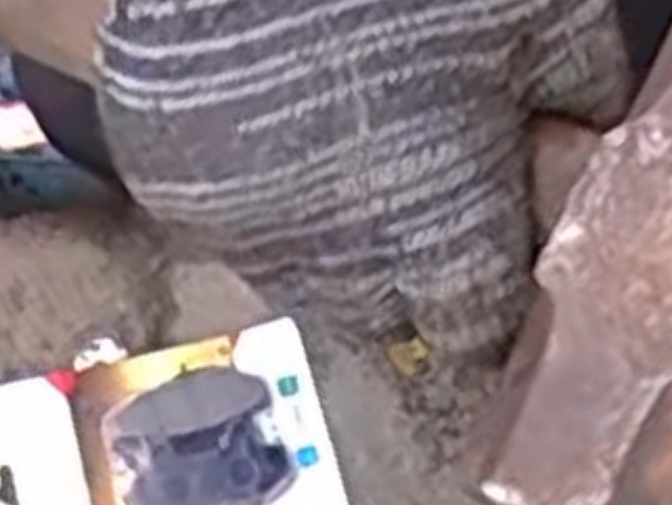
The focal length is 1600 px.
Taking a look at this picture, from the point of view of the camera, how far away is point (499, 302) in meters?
0.30

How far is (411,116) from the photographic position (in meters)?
0.29

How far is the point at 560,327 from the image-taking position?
11.58 inches

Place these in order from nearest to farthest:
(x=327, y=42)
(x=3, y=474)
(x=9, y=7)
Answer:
(x=327, y=42) < (x=9, y=7) < (x=3, y=474)

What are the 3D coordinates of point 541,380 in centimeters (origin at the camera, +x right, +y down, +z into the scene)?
(3.7, 2.3, 29.2)

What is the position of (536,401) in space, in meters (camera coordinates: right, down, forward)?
(0.036, 0.027, 0.292)

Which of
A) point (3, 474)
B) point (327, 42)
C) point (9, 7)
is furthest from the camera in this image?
point (3, 474)

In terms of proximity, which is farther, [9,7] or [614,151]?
[9,7]

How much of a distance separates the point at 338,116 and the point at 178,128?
0.131 ft

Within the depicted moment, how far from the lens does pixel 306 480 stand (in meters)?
0.77

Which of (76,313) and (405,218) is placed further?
(76,313)

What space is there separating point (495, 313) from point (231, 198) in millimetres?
56

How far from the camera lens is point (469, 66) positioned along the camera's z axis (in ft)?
0.98

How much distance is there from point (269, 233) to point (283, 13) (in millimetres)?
43

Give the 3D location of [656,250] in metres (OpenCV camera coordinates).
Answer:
(0.058, 0.000, 0.290)

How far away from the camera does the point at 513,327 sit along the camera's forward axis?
0.31 metres

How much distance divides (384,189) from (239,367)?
0.51 m

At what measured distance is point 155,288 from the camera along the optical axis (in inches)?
31.98

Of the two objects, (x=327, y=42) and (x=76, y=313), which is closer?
(x=327, y=42)

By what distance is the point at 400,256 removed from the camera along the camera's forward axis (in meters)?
0.30

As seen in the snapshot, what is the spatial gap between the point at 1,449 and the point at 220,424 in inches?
4.16

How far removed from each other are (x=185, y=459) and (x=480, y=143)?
49.8 centimetres

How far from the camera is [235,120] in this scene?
1.003 feet
